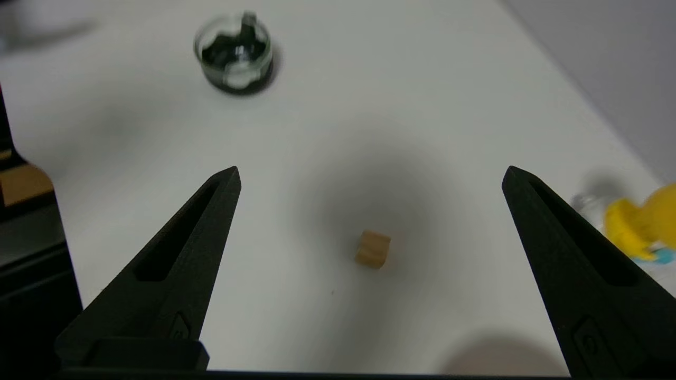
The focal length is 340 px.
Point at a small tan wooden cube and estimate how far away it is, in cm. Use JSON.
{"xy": [374, 243], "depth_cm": 30.3}
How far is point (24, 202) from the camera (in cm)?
31.9
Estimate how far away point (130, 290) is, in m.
0.069
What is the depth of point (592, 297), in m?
0.071
